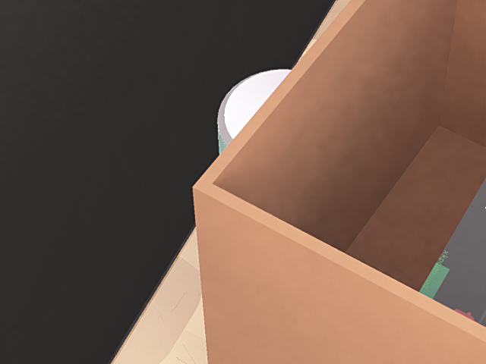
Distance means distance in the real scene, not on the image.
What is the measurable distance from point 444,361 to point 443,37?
285 millimetres

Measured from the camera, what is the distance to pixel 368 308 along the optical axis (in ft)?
1.879

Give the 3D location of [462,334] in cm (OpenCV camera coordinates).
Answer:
(8.9, 6.1, 54.4)

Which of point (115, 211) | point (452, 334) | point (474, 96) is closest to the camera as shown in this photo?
point (452, 334)

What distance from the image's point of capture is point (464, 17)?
796 mm

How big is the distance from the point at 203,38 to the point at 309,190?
1063mm

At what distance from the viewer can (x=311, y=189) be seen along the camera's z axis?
71.2 centimetres

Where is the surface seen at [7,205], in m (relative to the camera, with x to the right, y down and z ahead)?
(-0.243, 0.024, 1.395)

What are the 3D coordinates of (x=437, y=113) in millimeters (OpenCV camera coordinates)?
(125, -44, 867)

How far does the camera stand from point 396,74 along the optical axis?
750 millimetres

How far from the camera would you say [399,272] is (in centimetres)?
81.5

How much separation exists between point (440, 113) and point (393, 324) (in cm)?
32.7

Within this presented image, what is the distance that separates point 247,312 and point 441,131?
28.6cm

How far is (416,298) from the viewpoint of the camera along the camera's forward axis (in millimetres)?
551

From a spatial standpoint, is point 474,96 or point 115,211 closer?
point 474,96

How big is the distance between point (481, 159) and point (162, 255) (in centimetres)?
108.2

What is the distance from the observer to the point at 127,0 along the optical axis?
1.489 meters

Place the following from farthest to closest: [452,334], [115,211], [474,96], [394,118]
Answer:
[115,211] > [474,96] > [394,118] > [452,334]

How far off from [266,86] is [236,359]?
165mm

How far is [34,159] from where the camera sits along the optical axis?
1415 mm

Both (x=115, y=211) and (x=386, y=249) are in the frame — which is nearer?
(x=386, y=249)

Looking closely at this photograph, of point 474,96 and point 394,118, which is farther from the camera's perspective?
point 474,96

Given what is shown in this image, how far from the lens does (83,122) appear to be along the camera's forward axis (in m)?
1.498
